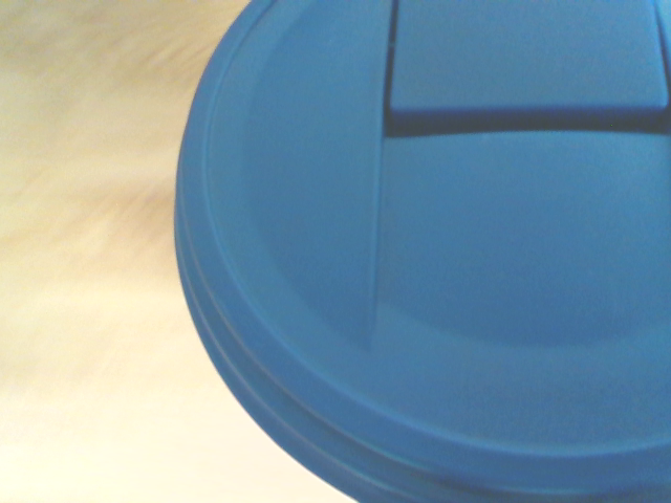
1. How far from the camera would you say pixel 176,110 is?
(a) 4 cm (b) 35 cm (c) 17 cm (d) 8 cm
(b)
